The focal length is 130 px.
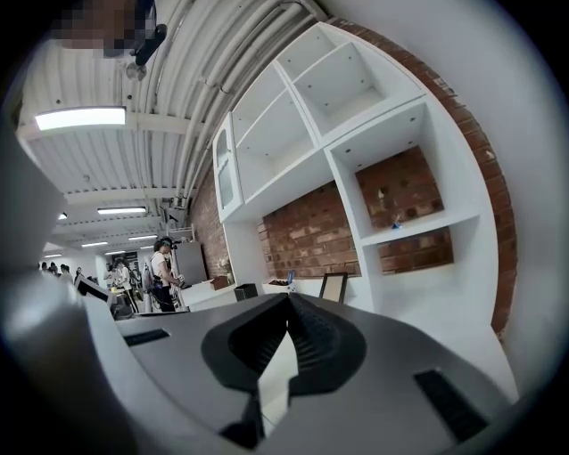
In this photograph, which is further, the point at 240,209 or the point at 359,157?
the point at 240,209

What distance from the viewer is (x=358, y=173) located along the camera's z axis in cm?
51.0

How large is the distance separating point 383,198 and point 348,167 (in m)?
0.21

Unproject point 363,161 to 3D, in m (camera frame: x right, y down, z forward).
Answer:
(0.255, -0.215, 0.375)

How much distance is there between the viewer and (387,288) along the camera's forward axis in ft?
1.30

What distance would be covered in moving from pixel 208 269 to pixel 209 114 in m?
2.44

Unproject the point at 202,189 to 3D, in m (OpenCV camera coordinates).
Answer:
(-1.523, -0.709, 2.227)

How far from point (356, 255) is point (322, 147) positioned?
464 mm

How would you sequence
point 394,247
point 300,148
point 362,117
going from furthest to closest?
point 300,148 > point 394,247 > point 362,117

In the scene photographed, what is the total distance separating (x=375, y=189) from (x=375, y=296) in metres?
0.41

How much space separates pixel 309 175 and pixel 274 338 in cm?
46.4

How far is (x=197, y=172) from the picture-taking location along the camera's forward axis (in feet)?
6.09

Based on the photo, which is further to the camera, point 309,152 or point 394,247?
point 394,247

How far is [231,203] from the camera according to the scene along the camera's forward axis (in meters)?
0.64

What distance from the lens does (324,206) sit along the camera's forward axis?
644 millimetres

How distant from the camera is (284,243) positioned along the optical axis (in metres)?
0.85

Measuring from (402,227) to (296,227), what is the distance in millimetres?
576

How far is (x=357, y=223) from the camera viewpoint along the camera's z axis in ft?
0.92

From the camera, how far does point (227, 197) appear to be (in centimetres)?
68.3

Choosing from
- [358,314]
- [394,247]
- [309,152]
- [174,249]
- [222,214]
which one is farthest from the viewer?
[174,249]

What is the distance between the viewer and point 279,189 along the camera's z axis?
20.07 inches

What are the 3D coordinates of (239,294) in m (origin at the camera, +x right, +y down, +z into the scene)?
(-0.235, 0.348, 0.642)

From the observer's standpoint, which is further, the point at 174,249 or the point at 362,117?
the point at 174,249
